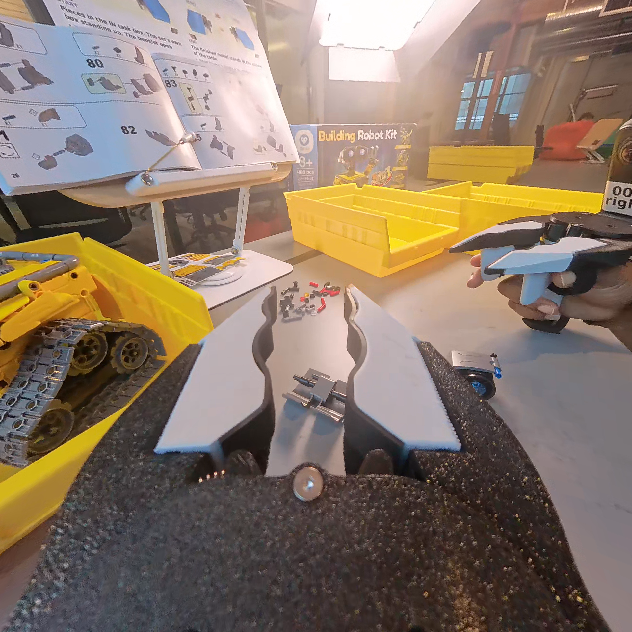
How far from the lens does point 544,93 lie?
4.264m

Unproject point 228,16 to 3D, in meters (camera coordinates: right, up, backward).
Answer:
(-0.126, 0.430, -0.381)

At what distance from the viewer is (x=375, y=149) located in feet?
2.107

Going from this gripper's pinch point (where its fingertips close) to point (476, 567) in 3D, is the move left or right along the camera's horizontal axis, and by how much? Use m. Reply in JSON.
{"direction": "right", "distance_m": 0.025}

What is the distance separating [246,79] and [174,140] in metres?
0.187

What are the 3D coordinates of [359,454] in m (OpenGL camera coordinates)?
(0.033, -0.103, -0.198)

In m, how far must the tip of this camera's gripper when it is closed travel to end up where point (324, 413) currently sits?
0.117

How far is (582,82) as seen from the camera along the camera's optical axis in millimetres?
3984

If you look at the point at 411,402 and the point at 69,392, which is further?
the point at 69,392

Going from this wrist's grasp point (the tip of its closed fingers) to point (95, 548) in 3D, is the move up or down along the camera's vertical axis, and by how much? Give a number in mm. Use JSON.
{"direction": "down", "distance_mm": 55}

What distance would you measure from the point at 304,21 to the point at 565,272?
691 millimetres

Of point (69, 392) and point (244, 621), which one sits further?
point (69, 392)

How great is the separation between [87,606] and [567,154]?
3.720 meters

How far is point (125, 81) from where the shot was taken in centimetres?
26.7

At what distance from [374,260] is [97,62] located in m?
0.386

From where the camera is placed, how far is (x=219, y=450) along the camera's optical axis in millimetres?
62

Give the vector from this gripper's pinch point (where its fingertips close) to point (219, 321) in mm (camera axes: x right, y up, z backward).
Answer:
(-127, -21, -198)

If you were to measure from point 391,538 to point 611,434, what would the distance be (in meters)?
0.281

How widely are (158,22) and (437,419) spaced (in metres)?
0.493

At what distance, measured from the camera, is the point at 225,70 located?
0.368m

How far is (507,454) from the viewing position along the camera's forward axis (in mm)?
61

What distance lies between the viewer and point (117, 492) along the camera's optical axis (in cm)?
5.4

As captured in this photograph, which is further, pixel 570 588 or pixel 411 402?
pixel 411 402

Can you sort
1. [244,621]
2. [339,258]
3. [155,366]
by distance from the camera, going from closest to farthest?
[244,621] < [155,366] < [339,258]

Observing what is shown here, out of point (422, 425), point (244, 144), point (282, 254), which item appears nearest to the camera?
point (422, 425)

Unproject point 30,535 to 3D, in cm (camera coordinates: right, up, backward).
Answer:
(-17.4, -13.4, -16.1)

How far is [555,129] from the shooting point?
2526 mm
